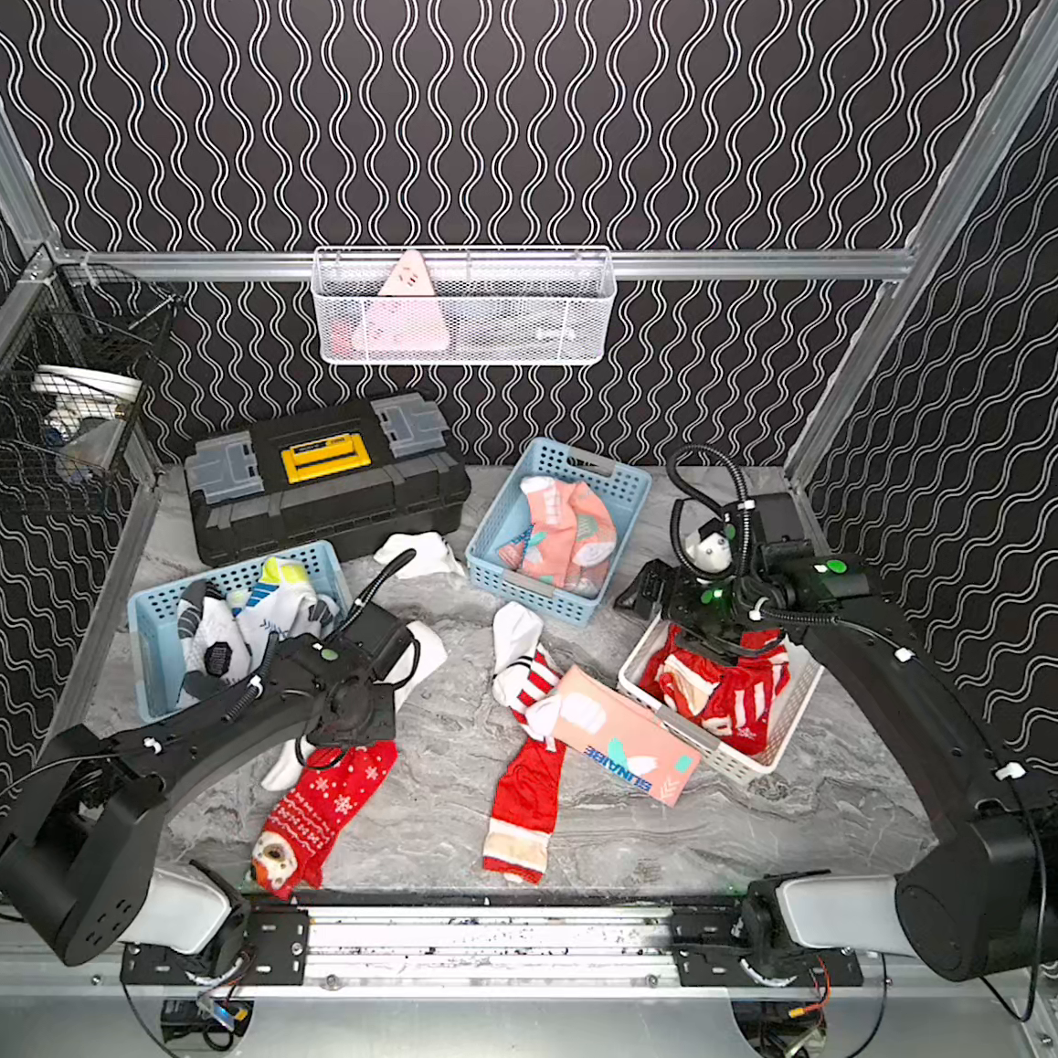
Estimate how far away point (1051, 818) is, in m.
0.426
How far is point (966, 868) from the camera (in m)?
0.416
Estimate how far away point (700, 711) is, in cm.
87.1
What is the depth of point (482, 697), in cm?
95.3
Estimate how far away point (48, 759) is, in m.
0.449
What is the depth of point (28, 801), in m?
0.448
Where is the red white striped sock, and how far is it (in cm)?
(520, 819), 84.4 cm
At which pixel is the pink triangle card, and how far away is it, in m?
(406, 314), 0.913 m
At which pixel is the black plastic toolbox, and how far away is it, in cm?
(383, 466), 98.6 cm
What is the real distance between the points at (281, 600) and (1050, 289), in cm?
98.1
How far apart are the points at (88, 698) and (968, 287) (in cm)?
130.9
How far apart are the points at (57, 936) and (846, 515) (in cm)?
120.1
